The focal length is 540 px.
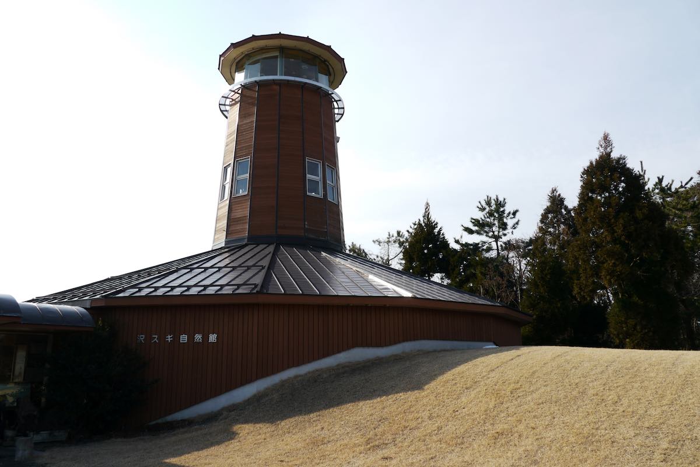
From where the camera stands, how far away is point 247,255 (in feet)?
47.7

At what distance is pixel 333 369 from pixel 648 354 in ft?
18.4

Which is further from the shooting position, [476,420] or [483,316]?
[483,316]

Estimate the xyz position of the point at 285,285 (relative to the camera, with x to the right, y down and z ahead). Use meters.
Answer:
(-1.36, 1.09, 11.50)

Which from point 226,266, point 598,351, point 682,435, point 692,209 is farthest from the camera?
point 692,209

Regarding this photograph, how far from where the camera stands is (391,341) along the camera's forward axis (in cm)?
1173

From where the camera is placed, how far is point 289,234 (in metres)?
16.3

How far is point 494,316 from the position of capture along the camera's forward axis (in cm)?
1439

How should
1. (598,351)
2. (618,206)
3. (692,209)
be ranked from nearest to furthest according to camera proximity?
(598,351)
(618,206)
(692,209)

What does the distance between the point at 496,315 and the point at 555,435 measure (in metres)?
8.08

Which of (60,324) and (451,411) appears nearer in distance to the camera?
(451,411)

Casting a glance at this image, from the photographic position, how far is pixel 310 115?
1828 cm

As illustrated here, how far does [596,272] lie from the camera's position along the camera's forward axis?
20625mm

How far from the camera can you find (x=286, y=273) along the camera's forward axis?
41.0 feet

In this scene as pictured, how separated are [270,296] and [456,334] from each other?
474cm

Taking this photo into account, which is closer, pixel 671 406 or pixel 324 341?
pixel 671 406

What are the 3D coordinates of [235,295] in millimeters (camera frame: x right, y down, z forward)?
(-2265, 1216, 10758)

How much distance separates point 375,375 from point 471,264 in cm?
2229

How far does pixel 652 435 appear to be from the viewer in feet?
20.0

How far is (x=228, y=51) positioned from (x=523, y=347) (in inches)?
553

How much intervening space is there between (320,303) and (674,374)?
6.21 m

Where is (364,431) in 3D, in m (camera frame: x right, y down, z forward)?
(0.21, 2.84, 7.81)

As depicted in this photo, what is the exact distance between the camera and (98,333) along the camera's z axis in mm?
10688
